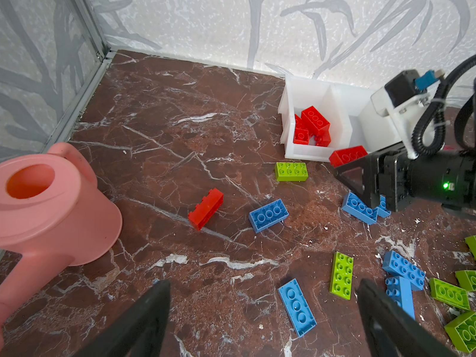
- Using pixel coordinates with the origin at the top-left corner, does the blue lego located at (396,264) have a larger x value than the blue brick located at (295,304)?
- yes
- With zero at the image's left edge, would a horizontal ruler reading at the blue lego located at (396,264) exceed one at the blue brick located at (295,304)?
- yes
